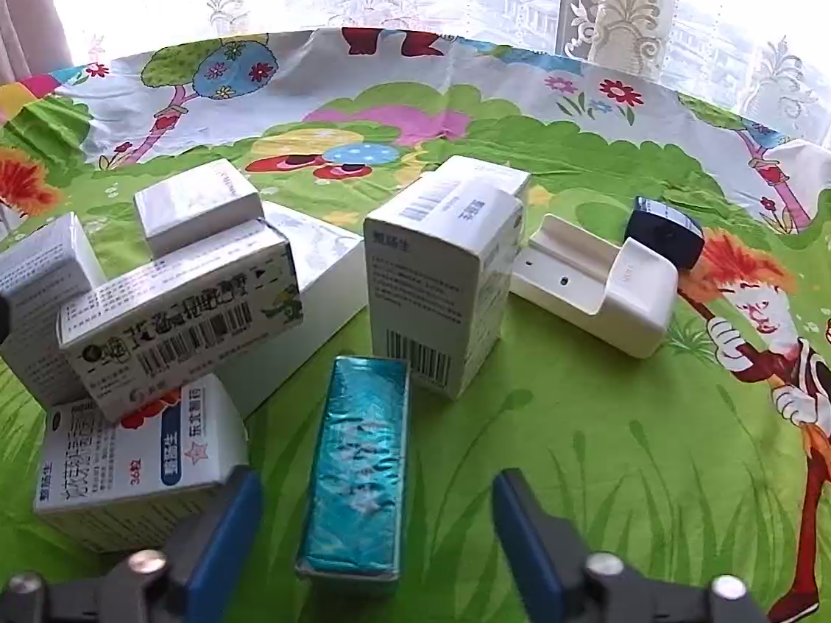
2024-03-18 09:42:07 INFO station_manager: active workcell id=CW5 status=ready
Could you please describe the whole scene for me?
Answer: Several printed cartons, a shiny wrapped box and a white plastic holder sit on a colourful cartoon-patterned cloth. The two fingers of a gripper reach in from the bottom edge, and pale lace curtains hang in the background.
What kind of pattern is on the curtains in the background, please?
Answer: The curtains have a lacy pattern with swirling, leafy shapes.
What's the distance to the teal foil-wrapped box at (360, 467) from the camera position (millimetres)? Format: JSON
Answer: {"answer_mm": 122}
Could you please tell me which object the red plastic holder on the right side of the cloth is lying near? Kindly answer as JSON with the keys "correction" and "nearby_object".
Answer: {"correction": "The plastic holder is white, not red.", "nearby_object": "a small dark object with a rounded shape"}
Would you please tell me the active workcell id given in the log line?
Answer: The active workcell id is CW5.
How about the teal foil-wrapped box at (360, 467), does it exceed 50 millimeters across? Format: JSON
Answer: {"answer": false}
